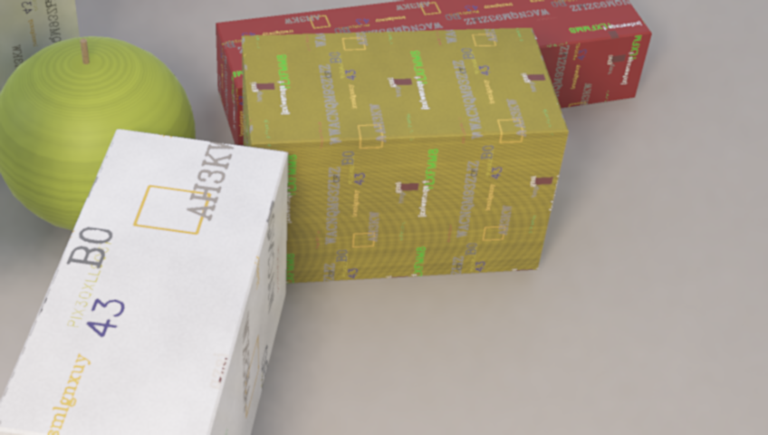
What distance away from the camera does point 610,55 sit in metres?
0.571

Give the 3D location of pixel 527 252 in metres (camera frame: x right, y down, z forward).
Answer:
(0.057, 0.014, 0.504)

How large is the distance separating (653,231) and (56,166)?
0.808ft

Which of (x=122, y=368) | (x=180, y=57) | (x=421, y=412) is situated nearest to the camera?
(x=122, y=368)

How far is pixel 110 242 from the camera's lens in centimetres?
40.5

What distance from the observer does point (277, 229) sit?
1.453 ft

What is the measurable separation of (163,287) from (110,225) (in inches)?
1.30

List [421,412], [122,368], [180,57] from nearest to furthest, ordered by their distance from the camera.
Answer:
[122,368]
[421,412]
[180,57]

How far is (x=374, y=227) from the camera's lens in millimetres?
482

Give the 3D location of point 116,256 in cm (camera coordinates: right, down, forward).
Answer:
(-8.5, 1.3, 40.0)

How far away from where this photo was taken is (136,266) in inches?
15.67

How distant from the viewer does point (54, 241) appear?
0.507 meters

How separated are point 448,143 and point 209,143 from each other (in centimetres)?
8.6

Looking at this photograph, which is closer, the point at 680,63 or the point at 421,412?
the point at 421,412

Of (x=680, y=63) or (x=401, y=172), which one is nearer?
(x=401, y=172)

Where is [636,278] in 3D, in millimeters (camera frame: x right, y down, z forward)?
(103, 25, 514)

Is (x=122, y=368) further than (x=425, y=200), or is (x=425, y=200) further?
(x=425, y=200)

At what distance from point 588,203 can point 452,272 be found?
7.6cm

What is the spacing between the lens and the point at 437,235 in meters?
0.490

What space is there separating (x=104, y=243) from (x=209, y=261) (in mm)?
35

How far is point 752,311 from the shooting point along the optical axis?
1.658ft

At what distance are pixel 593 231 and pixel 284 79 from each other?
15.1 centimetres

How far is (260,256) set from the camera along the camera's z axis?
409mm
